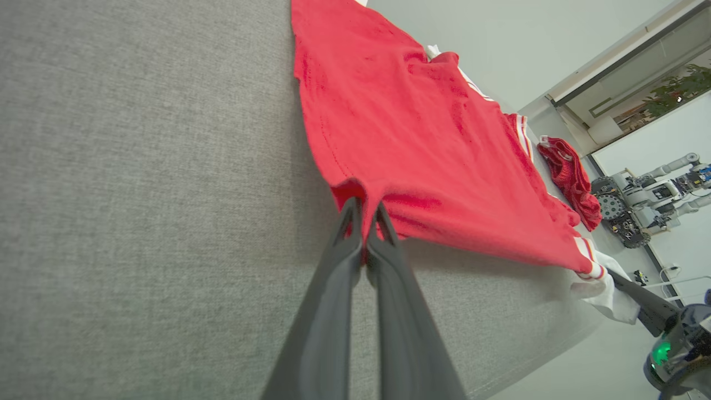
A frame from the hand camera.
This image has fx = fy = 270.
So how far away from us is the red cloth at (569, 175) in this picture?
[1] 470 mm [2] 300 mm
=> [1]
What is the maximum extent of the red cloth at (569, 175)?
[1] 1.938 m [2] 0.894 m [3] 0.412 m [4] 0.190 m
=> [4]
